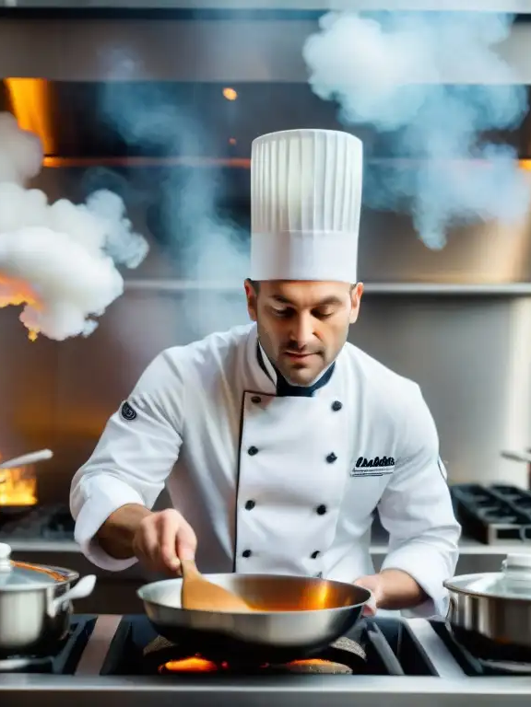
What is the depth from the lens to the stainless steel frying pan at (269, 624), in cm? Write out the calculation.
Edges: (138, 595), (366, 603)
Physical size parallel to the image plane: about 29.7 cm
Apparent size = sqrt((366 - 138)^2 + (603 - 595)^2) = 228 px
Focal length: about 1010 px
Distance from the camera = focal length * physical size / apparent size = 1010 * 29.7 / 228 = 131.6 cm
